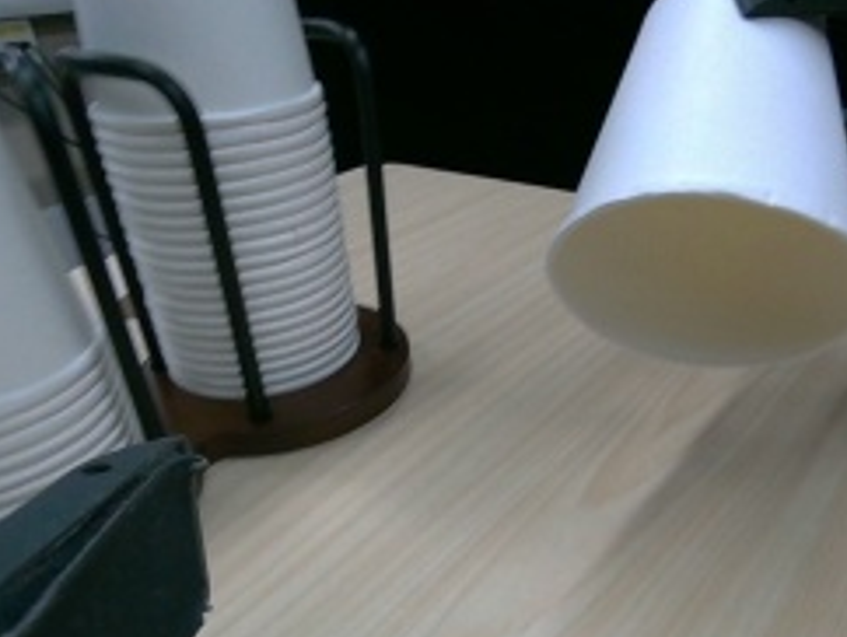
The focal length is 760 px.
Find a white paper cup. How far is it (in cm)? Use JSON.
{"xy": [715, 267], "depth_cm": 17.9}
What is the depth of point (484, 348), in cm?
32.6
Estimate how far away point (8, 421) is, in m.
0.20
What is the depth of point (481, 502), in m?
0.24
